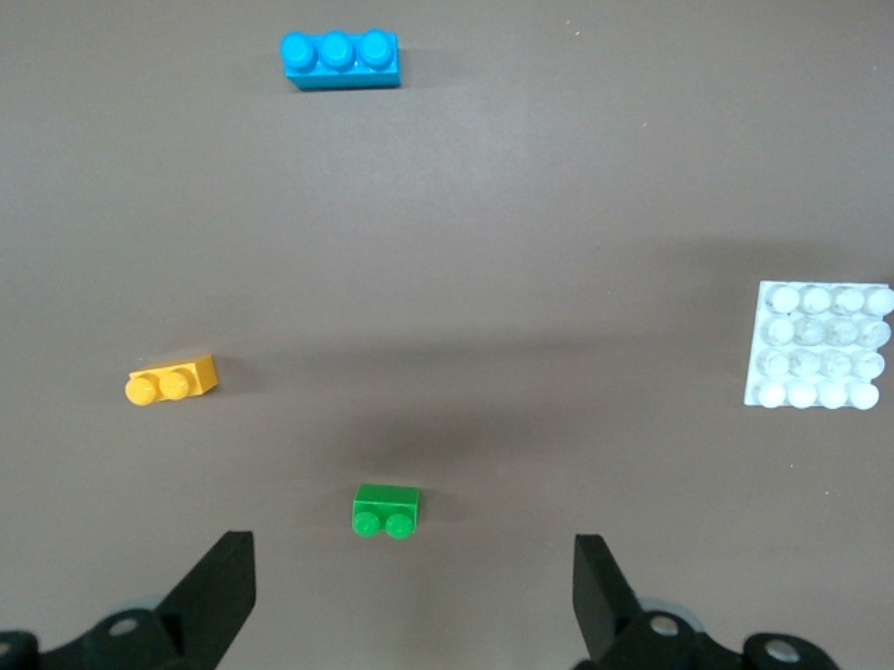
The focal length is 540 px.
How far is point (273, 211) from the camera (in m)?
0.505
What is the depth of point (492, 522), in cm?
57.6
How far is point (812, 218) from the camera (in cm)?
52.0
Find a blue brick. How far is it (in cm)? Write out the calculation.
Position in the image: (333, 59)
Edge pixels: (284, 62), (398, 57)
Span in the image = sqrt((398 - 284)**2 + (62 - 57)**2) = 114 px
True span ~ 9.3 cm
Depth = focal length * true span / span in the image = 540 * 9.3 / 114 = 44.1 cm
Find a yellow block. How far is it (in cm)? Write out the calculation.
Position in the image: (178, 380)
Edge pixels: (166, 364), (174, 400)
Span in the image = sqrt((174 - 166)**2 + (400 - 364)**2) = 37 px
True span ~ 3.4 cm
Depth = focal length * true span / span in the image = 540 * 3.4 / 37 = 49.6 cm
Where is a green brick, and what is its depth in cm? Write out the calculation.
Position in the image: (389, 508)
Edge pixels: (354, 509), (417, 514)
Span in the image = sqrt((417 - 354)**2 + (514 - 509)**2) = 63 px
True span ~ 6.1 cm
Depth = focal length * true span / span in the image = 540 * 6.1 / 63 = 52.3 cm
